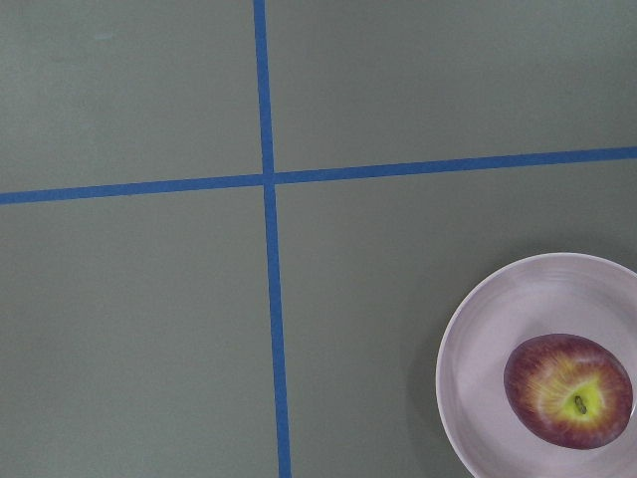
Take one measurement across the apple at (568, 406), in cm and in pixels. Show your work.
Physical span ≈ 7.4 cm
Edge pixels: (568, 335), (568, 447)
Apparent span = 447 − 335 = 112 px
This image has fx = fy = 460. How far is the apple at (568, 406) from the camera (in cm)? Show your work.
Distance from the camera = focal length × physical span / apparent span = 460 × 7.4 / 112 = 30.4 cm
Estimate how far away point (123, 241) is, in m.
0.41
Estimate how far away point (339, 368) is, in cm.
38.7
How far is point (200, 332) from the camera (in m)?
0.40
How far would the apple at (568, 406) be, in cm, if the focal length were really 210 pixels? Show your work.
Distance from the camera = focal length × physical span / apparent span = 210 × 7.4 / 112 = 13.9 cm
